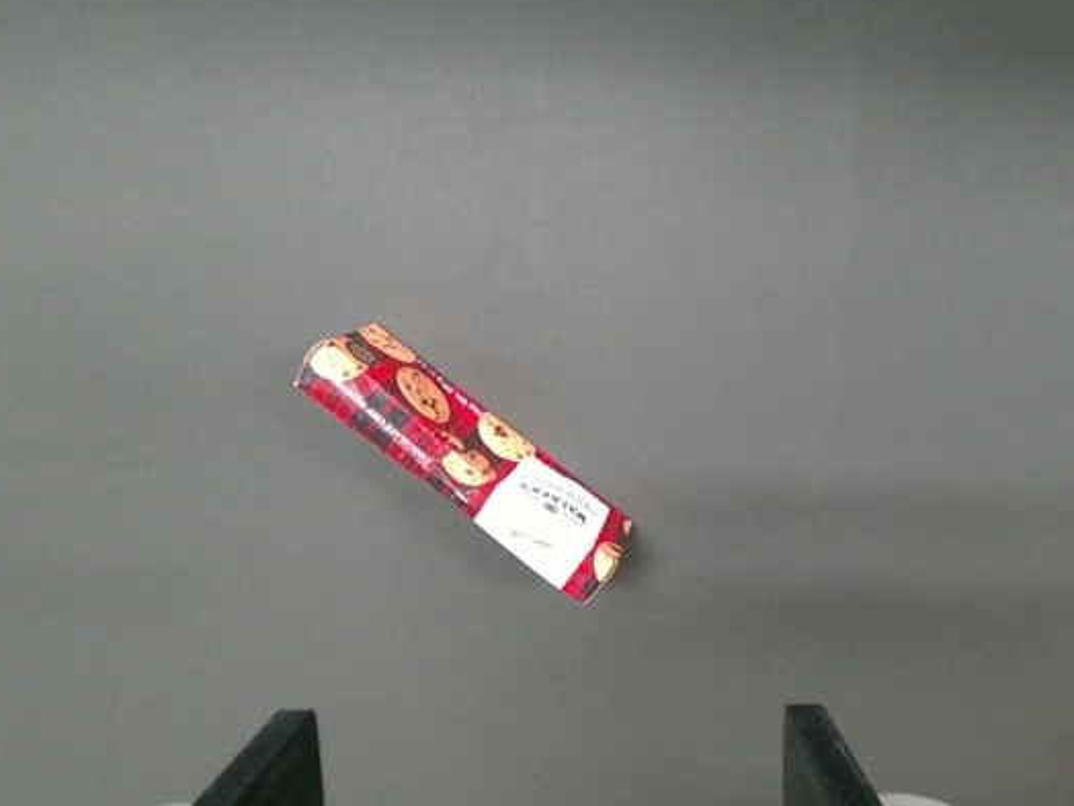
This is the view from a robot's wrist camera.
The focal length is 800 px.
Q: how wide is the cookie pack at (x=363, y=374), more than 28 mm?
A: yep
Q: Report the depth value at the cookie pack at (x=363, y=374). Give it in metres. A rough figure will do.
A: about 0.50 m
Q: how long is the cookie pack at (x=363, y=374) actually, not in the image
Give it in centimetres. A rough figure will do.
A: about 24 cm
